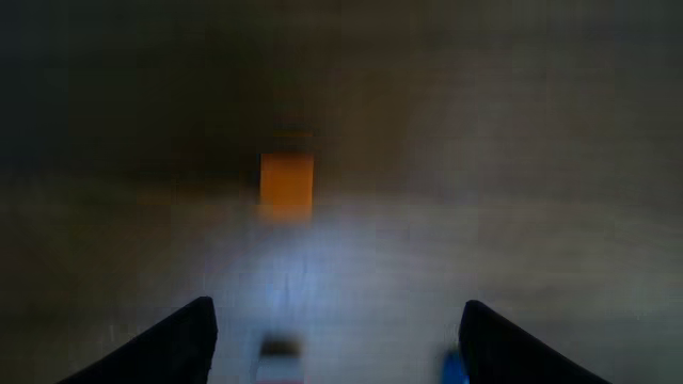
my fingertips and the orange cube at pixel (287, 184): how far apart?
approx 9.2 cm
Please say distance from gripper finger tip until the pink cube at pixel (280, 357).
That's about 13.2 cm.
